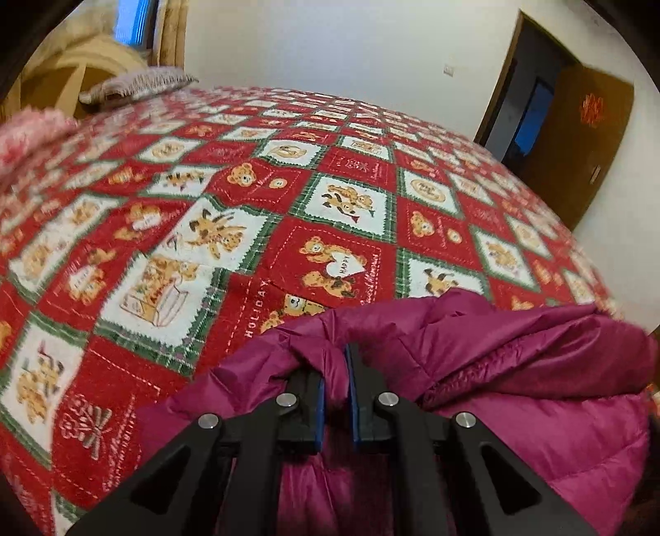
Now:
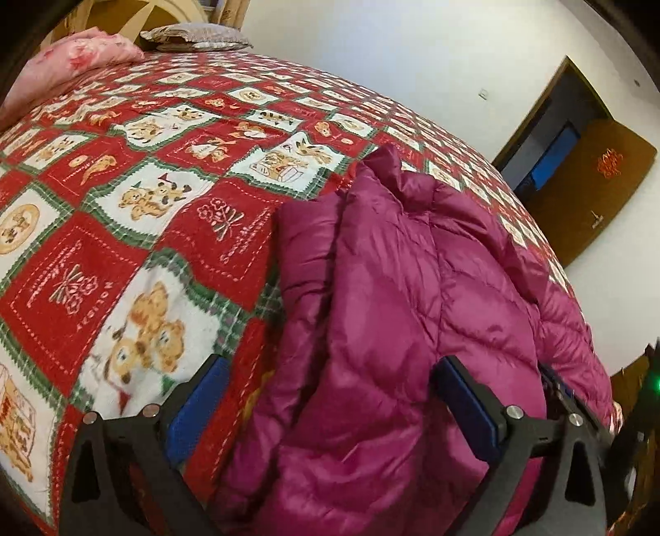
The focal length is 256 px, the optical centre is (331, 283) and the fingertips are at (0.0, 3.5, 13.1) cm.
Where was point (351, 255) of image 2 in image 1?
out of view
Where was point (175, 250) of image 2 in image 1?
[58, 494]
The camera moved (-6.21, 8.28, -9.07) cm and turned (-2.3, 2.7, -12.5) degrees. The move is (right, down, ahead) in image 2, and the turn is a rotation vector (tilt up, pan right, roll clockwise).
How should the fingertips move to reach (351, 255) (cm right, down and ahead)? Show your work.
Match in image 1: out of view, so can't triangulate
Depth: about 11.2 cm
Right of the camera = (x - centre x) * depth / focal length = (351 - 331) * 11.2 / 256 = 0.9 cm
Down from the camera = (y - centre y) * depth / focal length = (255 - 283) * 11.2 / 256 = -1.2 cm
From the fingertips = (right, down, depth) - fingertips = (0.9, -1.2, 11.2) - (0.0, 3.5, 13.1) = (0.9, -4.7, -1.9) cm
Would closing now pinch that exact spot? no
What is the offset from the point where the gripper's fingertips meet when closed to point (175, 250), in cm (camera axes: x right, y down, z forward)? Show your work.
Match in image 1: (58, 494)
Lens distortion: too large to triangulate
Depth: about 11.6 cm
Right of the camera: about -8.3 cm
Down from the camera: about -1.7 cm
From the fingertips = (right, down, depth) - fingertips = (-8.3, -1.7, 11.6) - (0.0, 3.5, 13.1) = (-8.3, -5.2, -1.5) cm
Would closing now pinch that exact spot? no
